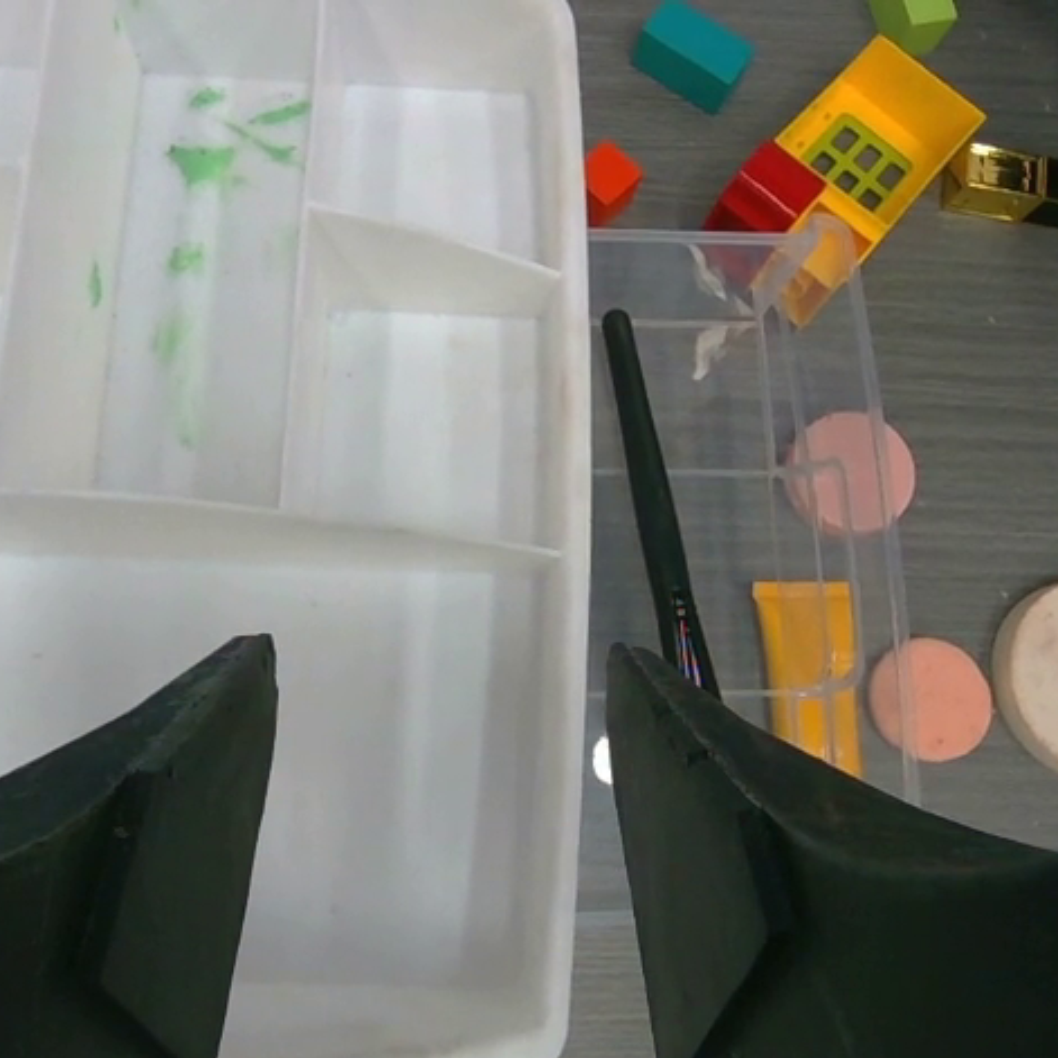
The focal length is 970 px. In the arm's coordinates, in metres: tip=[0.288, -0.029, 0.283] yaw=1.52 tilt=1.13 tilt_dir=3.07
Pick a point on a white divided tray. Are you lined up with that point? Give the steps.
White divided tray: at (93, 365)
Where the gripper would land, going straight down: (428, 700)
Gap right in the picture ≈ -0.074 m
Gap up in the picture ≈ 0.071 m
Picture right, in the arm's axes = (cos(yaw), sin(yaw)) = (cos(1.52), sin(1.52)) = (0.051, 0.999)
Picture up, in the arm's axes = (-sin(yaw), cos(yaw)) = (-0.999, 0.051)
Move = gap right × picture right + gap up × picture up = -0.074 × (0.051, 0.999) + 0.071 × (-0.999, 0.051) = (-0.075, -0.070) m
New position = tip + move = (0.288, -0.029) + (-0.075, -0.070) = (0.213, -0.099) m
Distance to move = √((-0.075)² + (-0.070)²) = 0.103 m
Lined up (within 0.02 m)? 0.103 ≥ 0.02, so no
